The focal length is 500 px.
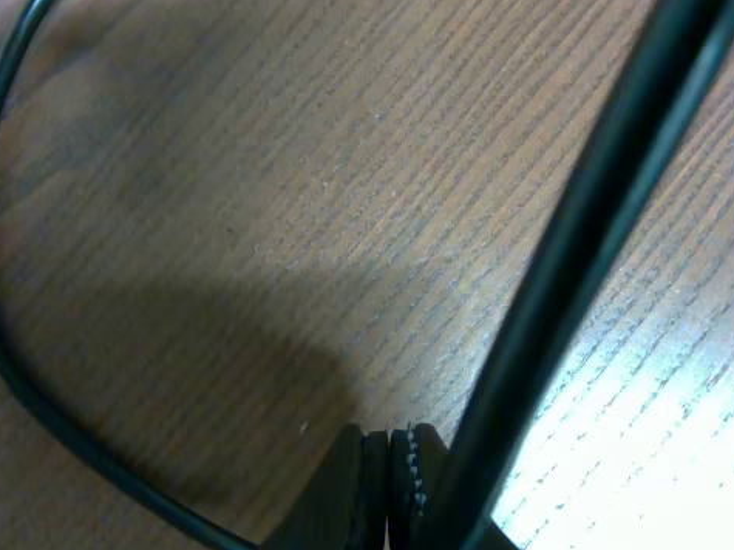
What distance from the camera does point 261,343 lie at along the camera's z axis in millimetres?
122

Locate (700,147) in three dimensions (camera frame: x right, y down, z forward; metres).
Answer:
(0.085, -0.032, 0.123)

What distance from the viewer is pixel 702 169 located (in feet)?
0.403

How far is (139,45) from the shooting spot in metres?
0.131

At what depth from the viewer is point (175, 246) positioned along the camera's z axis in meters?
0.125

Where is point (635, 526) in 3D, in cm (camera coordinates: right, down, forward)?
(6.3, 5.9, 11.4)

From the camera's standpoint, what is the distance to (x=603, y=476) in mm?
116

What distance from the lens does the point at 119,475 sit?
4.68 inches

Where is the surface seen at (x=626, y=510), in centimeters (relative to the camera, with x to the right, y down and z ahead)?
(6.1, 5.6, 11.5)

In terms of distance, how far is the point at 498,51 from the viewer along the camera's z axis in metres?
0.128

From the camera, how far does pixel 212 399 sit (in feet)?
0.396

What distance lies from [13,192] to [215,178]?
0.051 meters

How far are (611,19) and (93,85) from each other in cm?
13.5

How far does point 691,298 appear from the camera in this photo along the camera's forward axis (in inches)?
4.70

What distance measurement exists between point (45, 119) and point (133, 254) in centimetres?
4.2

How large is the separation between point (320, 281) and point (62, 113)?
7.9 cm

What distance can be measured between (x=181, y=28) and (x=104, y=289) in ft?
0.228

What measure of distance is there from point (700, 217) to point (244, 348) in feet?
0.385
